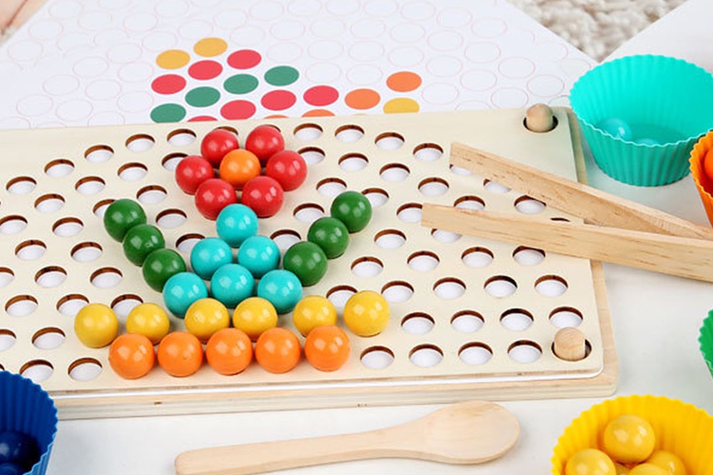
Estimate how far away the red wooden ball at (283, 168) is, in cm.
57.4
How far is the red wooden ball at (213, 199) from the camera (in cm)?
55.9
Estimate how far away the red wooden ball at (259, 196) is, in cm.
56.0
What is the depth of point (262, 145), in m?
0.591
